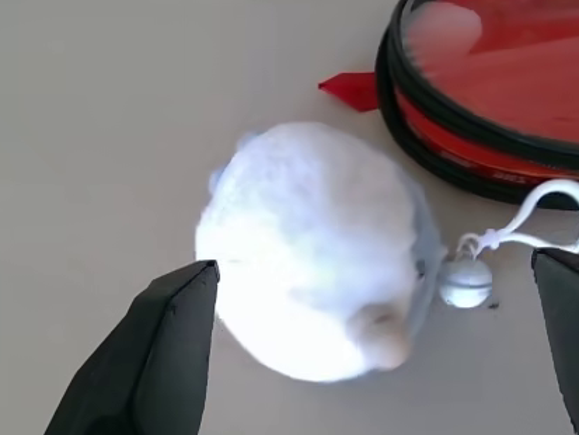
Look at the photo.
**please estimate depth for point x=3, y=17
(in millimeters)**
That's 405 mm.

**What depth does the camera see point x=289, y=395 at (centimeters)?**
I'd say 20.1 cm.

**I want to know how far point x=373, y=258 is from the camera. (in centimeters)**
Roughly 15.4 cm from the viewpoint.

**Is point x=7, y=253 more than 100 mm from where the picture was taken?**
yes

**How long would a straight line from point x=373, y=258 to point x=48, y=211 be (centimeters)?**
roughly 19.0 cm

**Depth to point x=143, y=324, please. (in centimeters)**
Its depth is about 9.4 cm.

